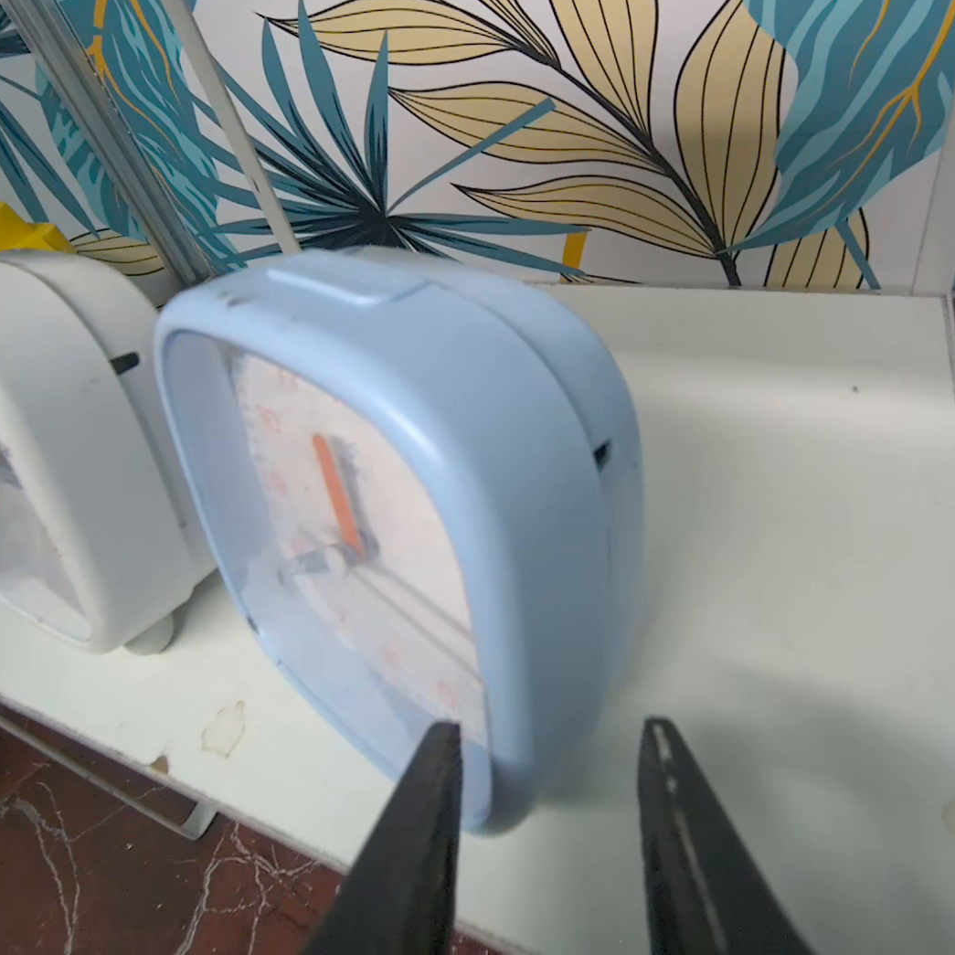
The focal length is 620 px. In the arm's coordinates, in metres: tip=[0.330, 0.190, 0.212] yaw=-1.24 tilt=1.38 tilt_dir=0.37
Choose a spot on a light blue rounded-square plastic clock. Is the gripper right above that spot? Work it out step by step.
Light blue rounded-square plastic clock: at (406, 431)
Going straight down, the gripper lands at: (584, 844)
Gap right in the picture ≈ -0.008 m
Gap up in the picture ≈ 0.011 m
Picture right, in the arm's axes = (cos(yaw), sin(yaw)) = (cos(-1.24), sin(-1.24)) = (0.325, -0.946)
Picture up, in the arm's axes = (-sin(yaw), cos(yaw)) = (0.946, 0.325)
Move = gap right × picture right + gap up × picture up = -0.008 × (0.325, -0.946) + 0.011 × (0.946, 0.325) = (0.008, 0.011) m
New position = tip + move = (0.330, 0.190) + (0.008, 0.011) = (0.338, 0.201) m
Distance to move = √(0.008² + 0.011²) = 0.014 m
Lined up (within 0.02 m)? 0.014 < 0.02, so yes
